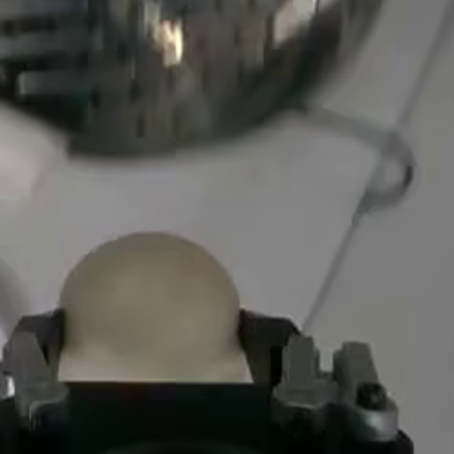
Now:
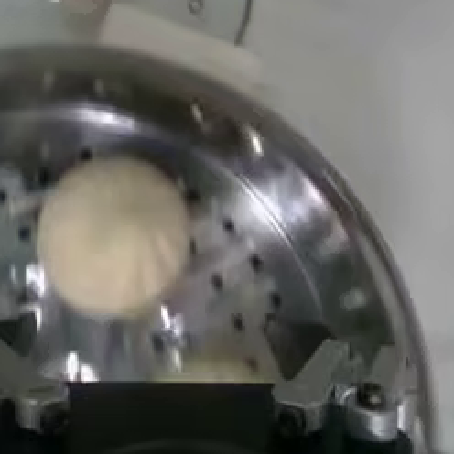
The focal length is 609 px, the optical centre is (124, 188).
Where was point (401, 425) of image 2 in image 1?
on the gripper
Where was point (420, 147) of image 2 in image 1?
out of view
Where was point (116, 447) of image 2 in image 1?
on the gripper
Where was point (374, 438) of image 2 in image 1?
on the gripper
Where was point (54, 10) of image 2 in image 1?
out of view
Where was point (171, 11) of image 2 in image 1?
out of view
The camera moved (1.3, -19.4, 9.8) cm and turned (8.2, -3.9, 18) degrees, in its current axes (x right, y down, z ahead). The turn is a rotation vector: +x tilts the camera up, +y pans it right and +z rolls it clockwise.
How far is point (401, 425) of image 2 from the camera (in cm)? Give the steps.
Same point in image 1: it moves with the camera, so can't triangulate
Depth: about 14.7 cm
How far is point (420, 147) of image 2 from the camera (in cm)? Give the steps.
Same point in image 1: out of view, so can't triangulate
Depth: about 52.3 cm
